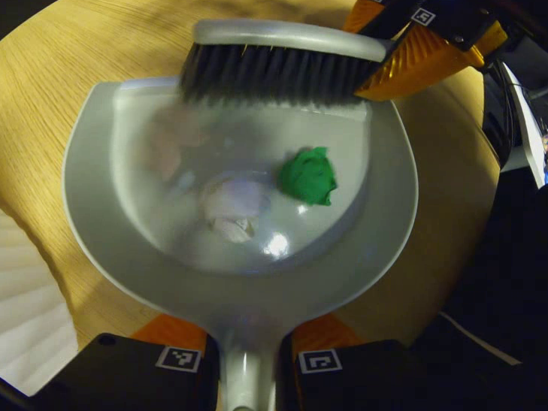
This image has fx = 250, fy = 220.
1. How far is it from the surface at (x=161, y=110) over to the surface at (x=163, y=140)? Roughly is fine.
1 inch
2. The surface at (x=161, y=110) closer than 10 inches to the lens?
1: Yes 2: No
1: Yes
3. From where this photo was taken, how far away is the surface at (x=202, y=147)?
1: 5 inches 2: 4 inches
1: 5 inches
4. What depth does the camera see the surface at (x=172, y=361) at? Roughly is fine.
2 inches
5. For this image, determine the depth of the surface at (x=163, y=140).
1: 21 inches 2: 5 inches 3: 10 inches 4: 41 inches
2: 5 inches
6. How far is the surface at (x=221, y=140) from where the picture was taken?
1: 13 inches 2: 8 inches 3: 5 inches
3: 5 inches
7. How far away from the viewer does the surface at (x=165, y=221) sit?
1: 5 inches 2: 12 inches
1: 5 inches
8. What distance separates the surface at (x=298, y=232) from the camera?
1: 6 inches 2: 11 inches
1: 6 inches
